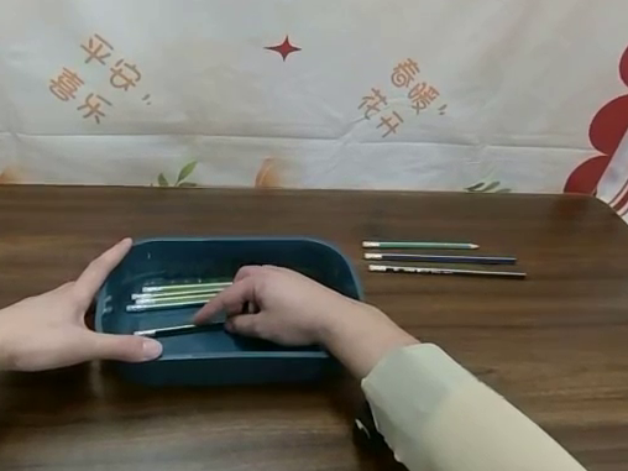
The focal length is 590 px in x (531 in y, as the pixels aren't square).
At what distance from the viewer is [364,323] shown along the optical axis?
0.497m

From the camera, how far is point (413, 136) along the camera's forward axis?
79.9 cm

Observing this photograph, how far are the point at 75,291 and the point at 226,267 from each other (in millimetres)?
166

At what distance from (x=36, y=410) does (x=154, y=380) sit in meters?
0.100

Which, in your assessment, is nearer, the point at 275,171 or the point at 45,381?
the point at 45,381

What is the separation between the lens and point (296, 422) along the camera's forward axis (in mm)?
536

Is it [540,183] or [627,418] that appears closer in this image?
[627,418]

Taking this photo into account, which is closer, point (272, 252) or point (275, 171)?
point (272, 252)

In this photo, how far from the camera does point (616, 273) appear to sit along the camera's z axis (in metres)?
0.760

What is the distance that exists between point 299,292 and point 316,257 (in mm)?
91

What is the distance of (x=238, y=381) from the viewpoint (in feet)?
1.794

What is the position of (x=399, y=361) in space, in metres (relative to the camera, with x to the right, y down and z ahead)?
(0.062, 0.100, 0.451)

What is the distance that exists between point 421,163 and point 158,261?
1.318ft

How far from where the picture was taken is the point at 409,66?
730 mm

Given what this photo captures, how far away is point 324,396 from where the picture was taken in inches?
22.03

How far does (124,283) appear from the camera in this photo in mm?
584

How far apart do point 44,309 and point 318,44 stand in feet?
1.460

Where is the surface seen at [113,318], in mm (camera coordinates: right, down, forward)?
(-198, 91, 587)

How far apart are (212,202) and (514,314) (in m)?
0.400

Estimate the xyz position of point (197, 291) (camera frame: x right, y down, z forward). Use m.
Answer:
(-0.121, 0.063, 0.615)

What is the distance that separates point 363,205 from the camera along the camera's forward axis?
2.663ft
